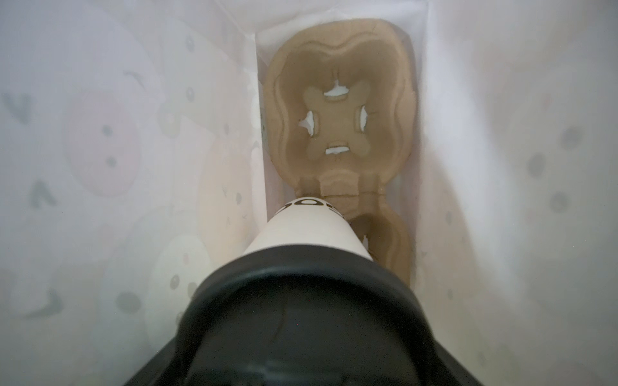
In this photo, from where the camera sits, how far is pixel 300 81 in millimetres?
160

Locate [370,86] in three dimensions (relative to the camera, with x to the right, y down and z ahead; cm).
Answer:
(4.9, -8.0, 15.8)

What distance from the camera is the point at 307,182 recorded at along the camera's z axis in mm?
173

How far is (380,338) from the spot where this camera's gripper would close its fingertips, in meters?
0.045

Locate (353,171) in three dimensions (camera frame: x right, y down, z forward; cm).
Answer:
(3.8, -2.3, 16.5)

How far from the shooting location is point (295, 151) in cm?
16.9

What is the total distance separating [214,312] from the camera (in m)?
0.064

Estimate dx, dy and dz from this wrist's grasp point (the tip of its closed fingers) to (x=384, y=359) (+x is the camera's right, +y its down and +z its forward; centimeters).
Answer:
(2.2, -1.3, -3.9)

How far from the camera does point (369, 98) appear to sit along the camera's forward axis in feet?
0.528

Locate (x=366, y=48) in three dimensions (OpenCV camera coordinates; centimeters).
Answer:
(4.2, -9.6, 14.2)

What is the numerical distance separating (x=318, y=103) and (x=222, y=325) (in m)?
0.155

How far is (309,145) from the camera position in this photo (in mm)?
174

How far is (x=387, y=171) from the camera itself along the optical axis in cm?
15.7

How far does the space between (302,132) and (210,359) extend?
14.7cm

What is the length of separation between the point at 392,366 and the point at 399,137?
0.431ft

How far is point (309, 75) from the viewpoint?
0.159 meters

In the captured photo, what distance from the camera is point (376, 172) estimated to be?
0.525 feet

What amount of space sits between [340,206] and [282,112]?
79mm

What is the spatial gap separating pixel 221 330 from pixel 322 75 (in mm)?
160

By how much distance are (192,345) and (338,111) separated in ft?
0.529
